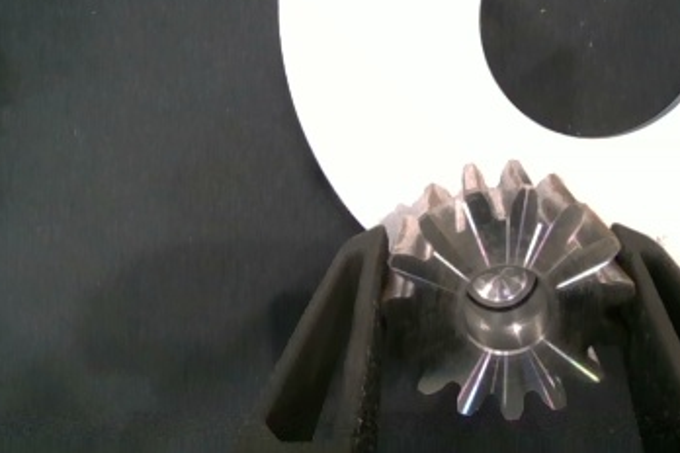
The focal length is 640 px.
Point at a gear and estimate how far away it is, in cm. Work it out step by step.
Position in the image: (509, 282)
Endpoints: (463, 188), (560, 408)
Size in pixels = √((560 − 463)² + (408 − 188)²) = 240 px
Physical size ≈ 4.1 cm
Depth = focal length × physical size / size in pixels = 640 × 4.1 / 240 = 10.9 cm
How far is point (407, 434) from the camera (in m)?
0.169
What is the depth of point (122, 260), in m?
0.163
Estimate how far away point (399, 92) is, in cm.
13.7
